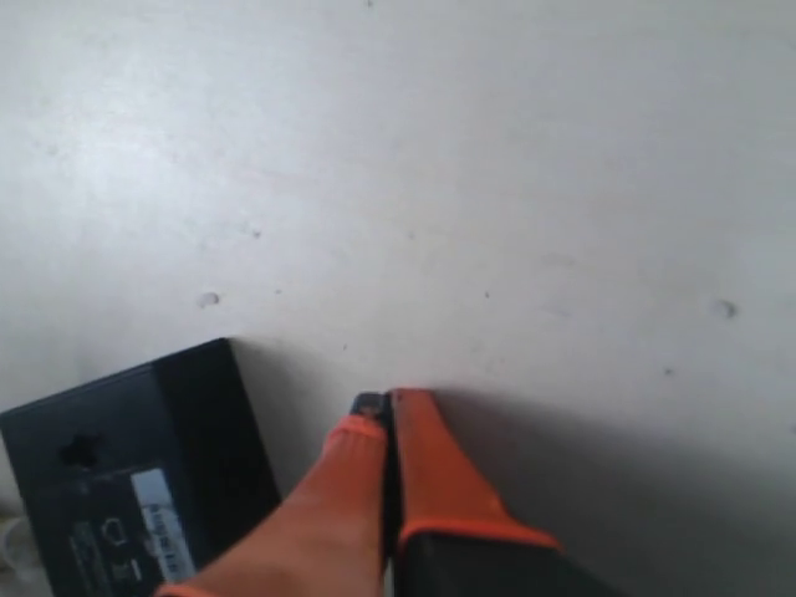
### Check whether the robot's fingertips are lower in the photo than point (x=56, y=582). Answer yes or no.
no

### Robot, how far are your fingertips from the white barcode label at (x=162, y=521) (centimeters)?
4.7

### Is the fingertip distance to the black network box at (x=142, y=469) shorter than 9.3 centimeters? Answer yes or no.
yes

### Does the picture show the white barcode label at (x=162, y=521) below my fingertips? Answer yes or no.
yes

